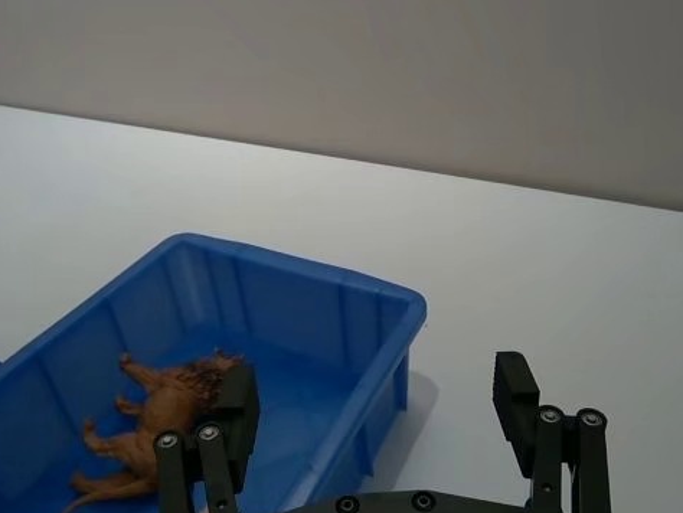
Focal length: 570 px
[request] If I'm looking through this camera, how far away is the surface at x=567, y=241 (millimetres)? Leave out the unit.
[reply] 462
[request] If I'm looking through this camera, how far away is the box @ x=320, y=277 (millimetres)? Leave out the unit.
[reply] 333
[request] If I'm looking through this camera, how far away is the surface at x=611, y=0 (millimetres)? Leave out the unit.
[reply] 423
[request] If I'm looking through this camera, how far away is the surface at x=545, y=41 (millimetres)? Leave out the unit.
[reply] 462
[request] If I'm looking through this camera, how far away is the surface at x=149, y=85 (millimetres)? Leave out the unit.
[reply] 679
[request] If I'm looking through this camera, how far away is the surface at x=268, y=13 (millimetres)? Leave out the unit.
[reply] 557
